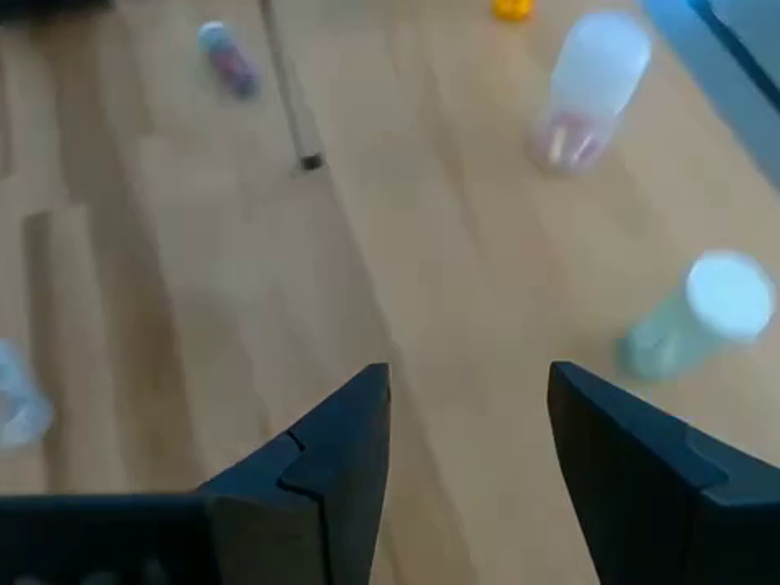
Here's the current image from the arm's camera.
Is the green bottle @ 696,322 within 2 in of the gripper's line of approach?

no

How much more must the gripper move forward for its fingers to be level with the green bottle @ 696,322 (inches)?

Approximately 1.9 in.

